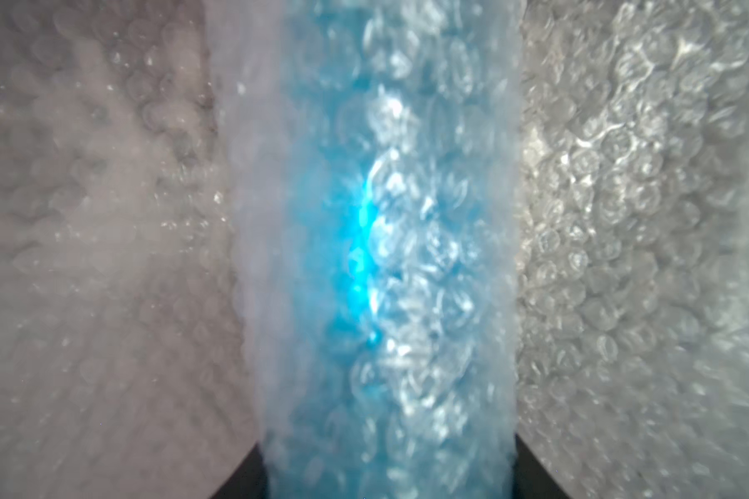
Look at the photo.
Left/right offset of the bubble wrap sheet at (126,418) with respect to the end effector, in centimeters? Roughly is fine. Digits only. Positive means left. -> 12
What is the depth gap between the gripper fingertips and the bubble wrap sheet at (126,418), along the approach direction only, in centimeters? Roughly is fine. Digits only. -> 2
